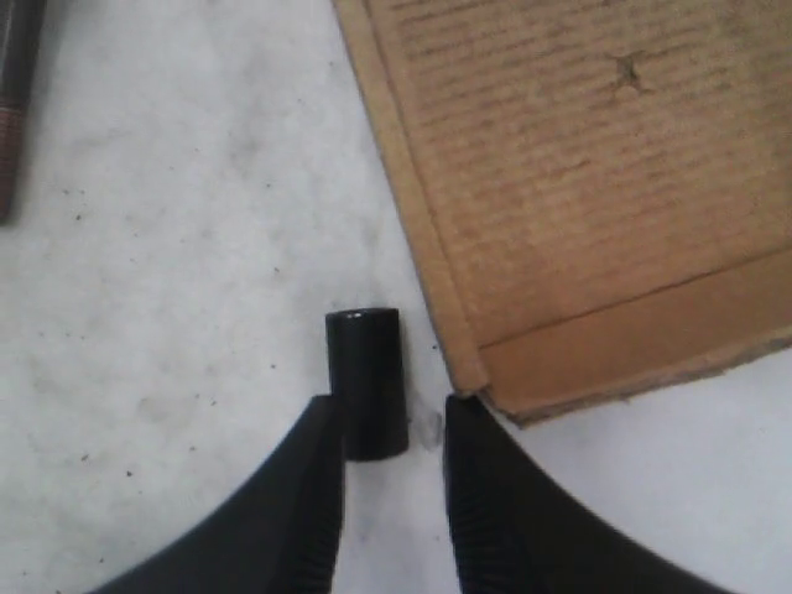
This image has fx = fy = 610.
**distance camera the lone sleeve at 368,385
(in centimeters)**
Roughly 13.5 cm.

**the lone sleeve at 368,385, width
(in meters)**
Approximately 0.017 m.

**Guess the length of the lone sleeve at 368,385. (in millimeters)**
34 mm, roughly.

